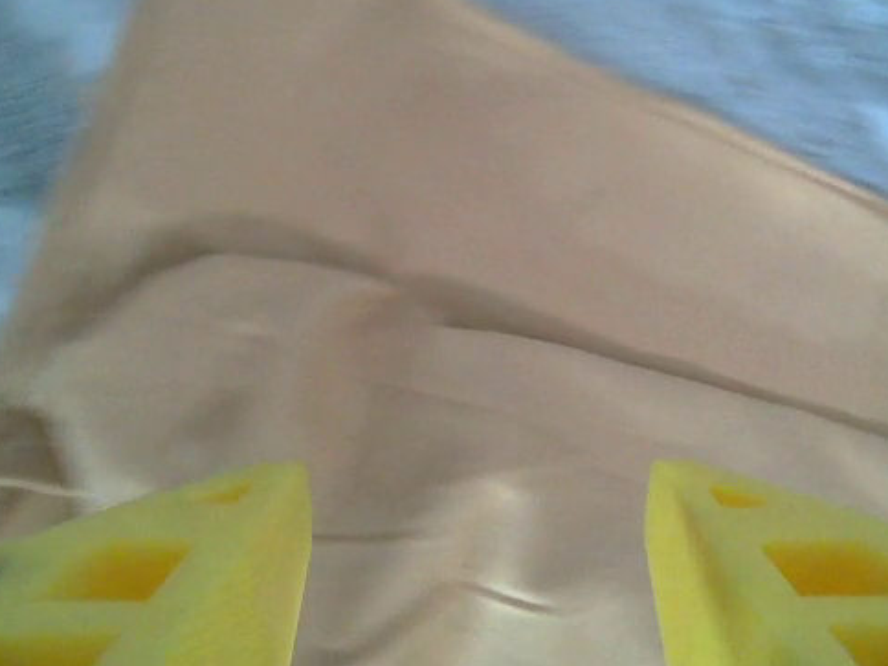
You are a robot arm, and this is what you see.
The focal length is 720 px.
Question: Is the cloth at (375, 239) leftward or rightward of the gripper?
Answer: Confirmed: left.

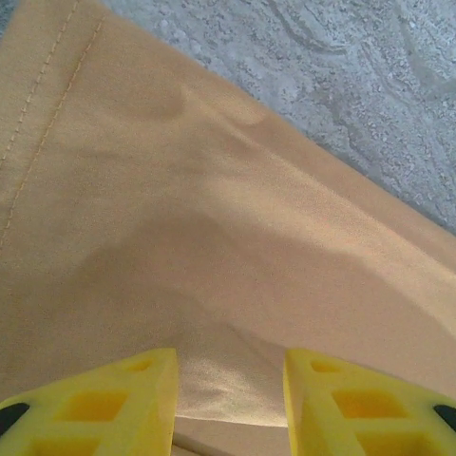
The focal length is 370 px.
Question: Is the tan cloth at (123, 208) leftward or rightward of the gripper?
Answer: Confirmed: left.

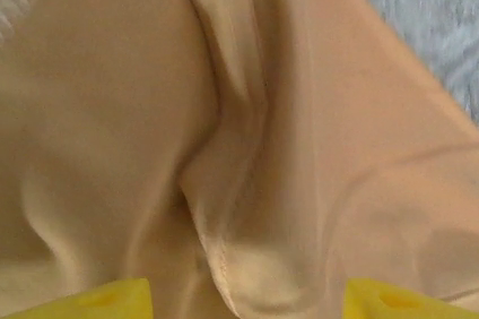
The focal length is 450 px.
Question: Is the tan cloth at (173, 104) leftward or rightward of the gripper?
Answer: Confirmed: left.

